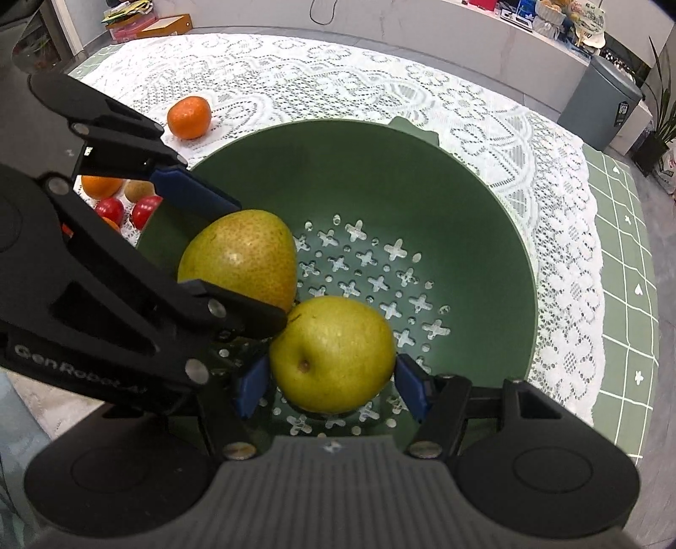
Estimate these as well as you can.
<question>What's the depth of the surface at (251, 231) in this frame? (in cm) Number only.</question>
<answer>13.5</answer>
<question>How much distance separates the camera from the surface at (233, 292)? (in cm) Number only.</question>
<answer>10.9</answer>
<question>Which is nearest the camera out of the surface at (385, 161) and the surface at (533, 148)?</question>
<answer>surface at (385, 161)</answer>
<question>Is it the case that the surface at (535, 246) lies farther from the camera than the surface at (418, 394)? True or false?</question>
<answer>True.</answer>
<question>Estimate the distance between the camera and the surface at (145, 50). (in cm) Number only.</question>
<answer>40.9</answer>
<question>How far does the surface at (233, 292) sit from the surface at (385, 161)? (in cm) Number only.</question>
<answer>12.5</answer>
